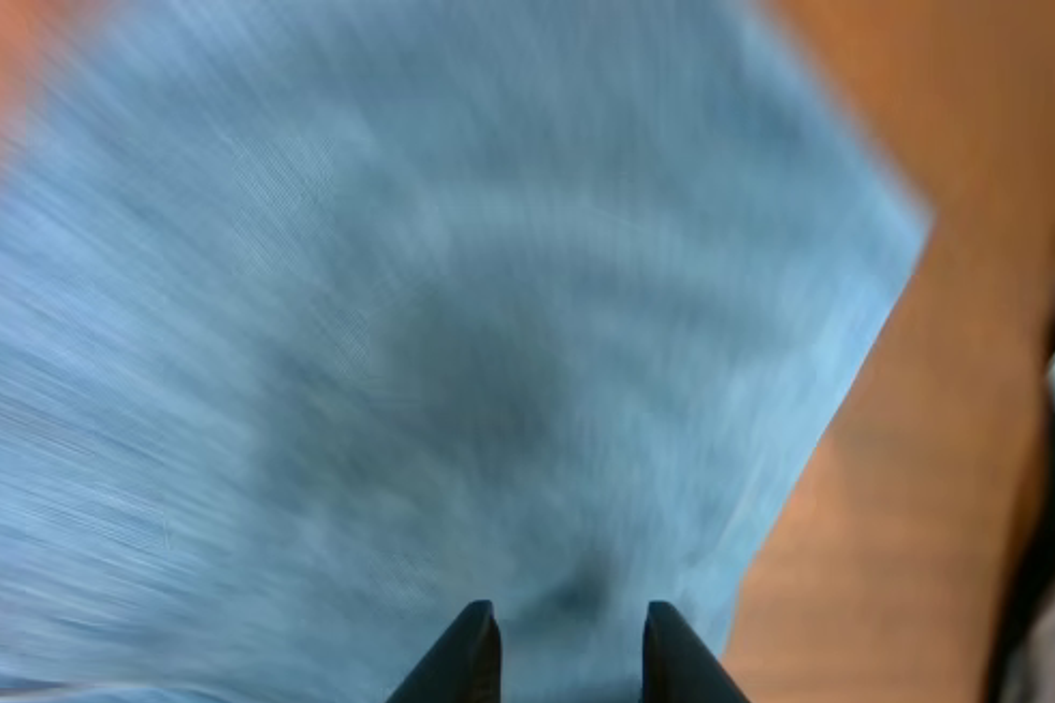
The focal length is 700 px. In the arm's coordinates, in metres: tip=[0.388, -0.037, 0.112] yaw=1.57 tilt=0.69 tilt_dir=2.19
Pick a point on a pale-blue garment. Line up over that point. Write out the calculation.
Pale-blue garment: pixel (400, 312)
Spot straight below the gripper: (324, 474)
Gap right in the image ≈ 0.023 m
Gap up in the image ≈ 0.047 m
Image right, in the arm's axes = (cos(yaw), sin(yaw)) = (cos(1.57), sin(1.57)) = (0.001, 1.000)
Image up, in the arm's axes = (-sin(yaw), cos(yaw)) = (-1.000, 0.001)
Move = gap right * image right + gap up * image up = 0.023 * (0.001, 1.000) + 0.047 * (-1.000, 0.001) = (-0.047, 0.023) m
New position = tip + move = (0.388, -0.037) + (-0.047, 0.023) = (0.341, -0.014) m
Length of the move = sqrt((-0.047)^2 + 0.023^2) = 0.052 m
Lined up before moving (within 0.02 m)? 0.052 >= 0.02, so no
